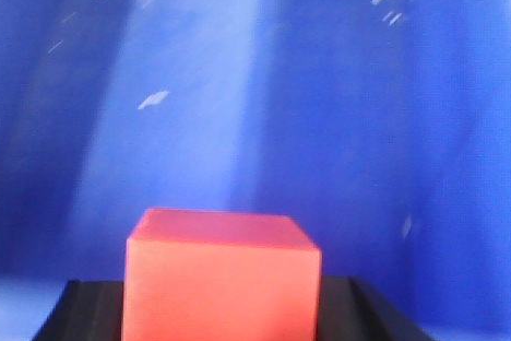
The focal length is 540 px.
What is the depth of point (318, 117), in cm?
42.9
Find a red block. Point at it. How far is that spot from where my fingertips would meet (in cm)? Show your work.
Where the fingertips would meet: at (213, 305), depth ~ 12.0 cm
Red block: at (224, 285), depth ~ 9.4 cm
Forward = object depth - fingertip depth = 9.4 - 12.0 = -2.6 cm
Right of the fingertips ~ 0.2 cm
Down from the fingertips ~ -1.0 cm
Total distance = sqrt(forward**2 + right**2 + down**2) = sqrt((-2.6)**2 + 0.2**2 + (-1.0)**2) = 2.8 cm
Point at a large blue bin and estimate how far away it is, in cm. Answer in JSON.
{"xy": [355, 81], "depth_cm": 44.6}
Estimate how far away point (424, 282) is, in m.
0.35
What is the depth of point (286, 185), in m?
0.40
